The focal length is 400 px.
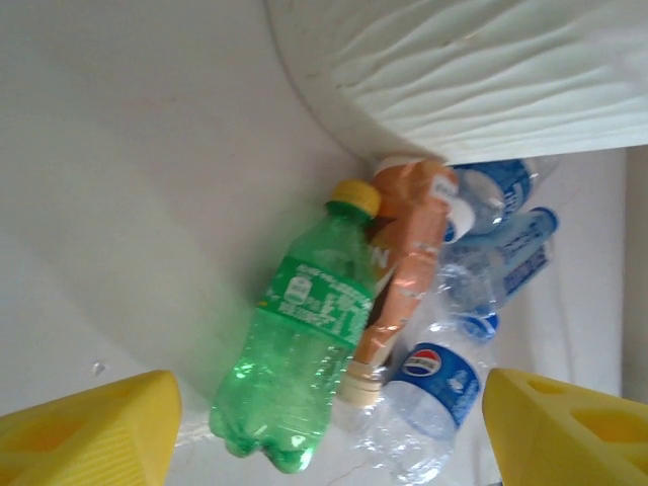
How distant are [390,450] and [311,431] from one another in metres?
0.09

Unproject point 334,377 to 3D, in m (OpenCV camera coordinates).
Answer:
(0.005, 0.070, 0.206)

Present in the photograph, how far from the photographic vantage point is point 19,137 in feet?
0.57

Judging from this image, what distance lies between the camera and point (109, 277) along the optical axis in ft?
0.64

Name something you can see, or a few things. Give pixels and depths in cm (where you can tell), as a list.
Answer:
- orange-labelled bottle (405, 263): 24.5 cm
- clear bottles (435, 385)
- green bottle (304, 344): 19.7 cm

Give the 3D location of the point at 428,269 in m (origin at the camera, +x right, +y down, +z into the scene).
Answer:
(0.067, 0.018, 0.256)

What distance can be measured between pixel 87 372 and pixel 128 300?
3.7cm

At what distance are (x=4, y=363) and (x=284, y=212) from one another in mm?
157

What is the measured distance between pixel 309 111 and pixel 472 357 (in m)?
0.27

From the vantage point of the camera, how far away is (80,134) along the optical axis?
186 mm

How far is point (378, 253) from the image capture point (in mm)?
249

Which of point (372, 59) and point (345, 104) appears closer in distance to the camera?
point (372, 59)

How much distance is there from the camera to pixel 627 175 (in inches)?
25.53

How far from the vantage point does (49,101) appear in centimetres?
17.9

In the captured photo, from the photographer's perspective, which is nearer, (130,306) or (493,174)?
(130,306)

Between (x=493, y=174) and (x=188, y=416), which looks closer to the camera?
(x=188, y=416)

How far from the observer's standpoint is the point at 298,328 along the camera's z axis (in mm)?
198

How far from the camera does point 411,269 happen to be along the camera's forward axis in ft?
0.81
